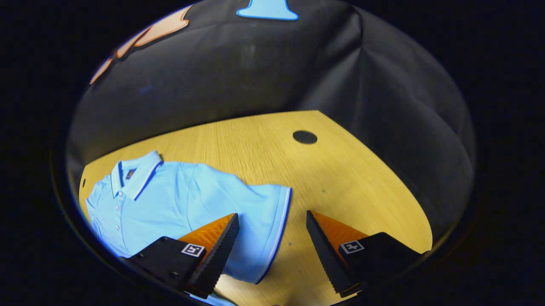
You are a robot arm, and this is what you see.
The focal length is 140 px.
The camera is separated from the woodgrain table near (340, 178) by 20 centimetres.
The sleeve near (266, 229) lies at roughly 13 centimetres from the camera.
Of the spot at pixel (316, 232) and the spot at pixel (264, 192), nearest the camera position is the spot at pixel (316, 232).
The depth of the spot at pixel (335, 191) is 18 centimetres.
